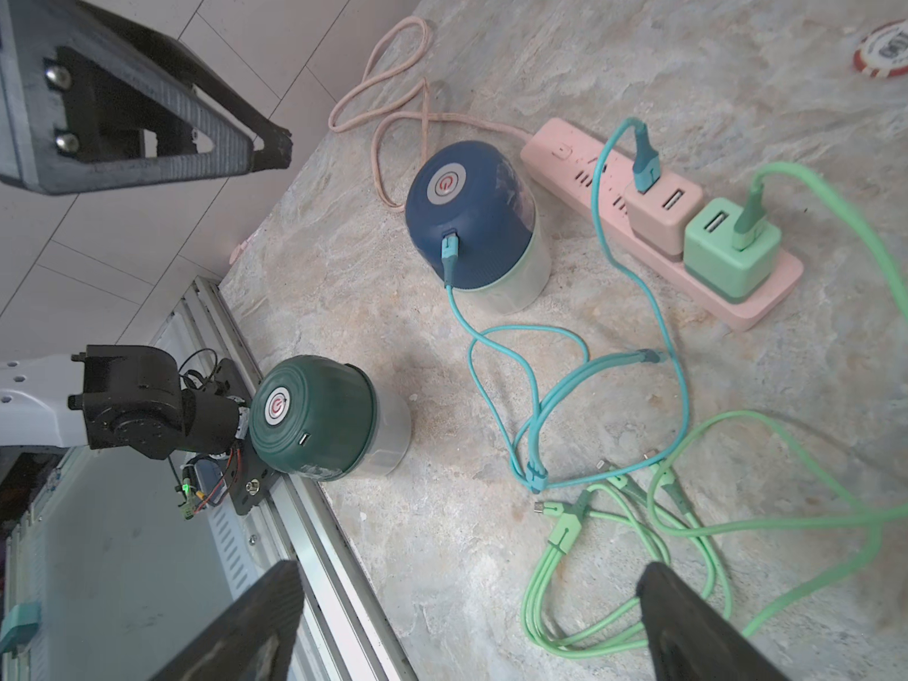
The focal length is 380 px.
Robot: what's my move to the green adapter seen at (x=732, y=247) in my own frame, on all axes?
0.138 m right, 0.048 m up and 0.143 m forward, gripper frame.
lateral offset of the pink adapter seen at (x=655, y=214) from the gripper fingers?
Probably 0.108 m right.
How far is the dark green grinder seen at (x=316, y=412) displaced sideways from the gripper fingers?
Just about 0.107 m left.
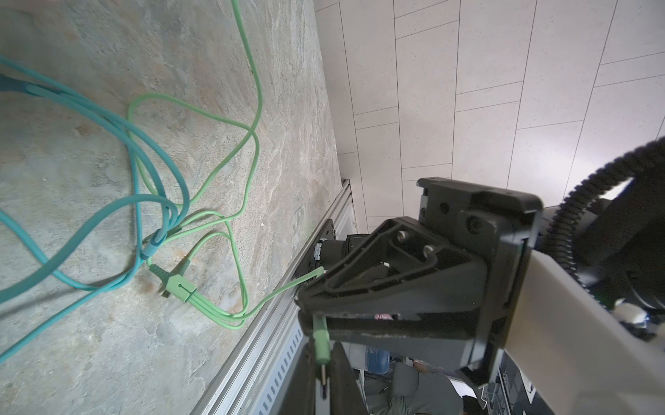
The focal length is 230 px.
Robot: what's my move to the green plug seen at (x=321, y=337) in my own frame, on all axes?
0.001 m left, 0.009 m up and 0.002 m back, gripper frame.
